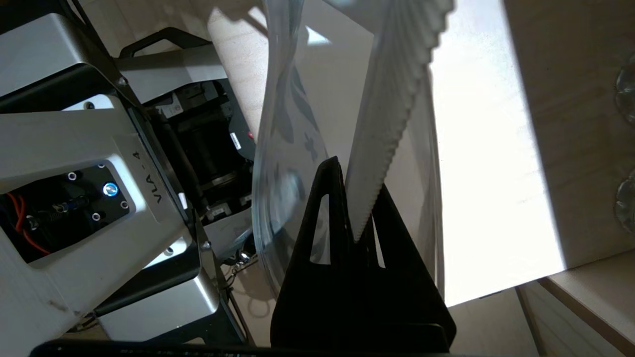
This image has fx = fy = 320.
Operator: The spot at pixel x=510, y=166: less than 20 centimetres from camera? Reply YES or NO.
Robot: NO
Operator: The spot at pixel x=201, y=148: less than 100 centimetres from camera? Reply YES or NO.
Robot: YES
Operator: The spot at pixel x=55, y=137: less than 40 centimetres from camera? Reply YES or NO.
Robot: YES
Operator: The spot at pixel x=453, y=143: less than 43 centimetres from camera? Reply YES or NO.
Robot: YES
Operator: The spot at pixel x=82, y=292: less than 10 centimetres from camera? Reply YES or NO.
Robot: NO
